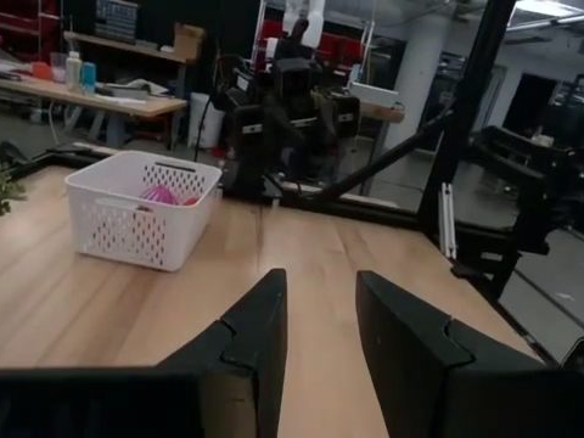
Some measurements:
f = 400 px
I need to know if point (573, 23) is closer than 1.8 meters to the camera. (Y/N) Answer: N
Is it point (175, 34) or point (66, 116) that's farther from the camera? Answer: point (175, 34)
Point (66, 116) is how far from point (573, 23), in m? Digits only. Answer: 5.35
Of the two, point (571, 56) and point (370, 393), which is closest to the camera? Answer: point (370, 393)
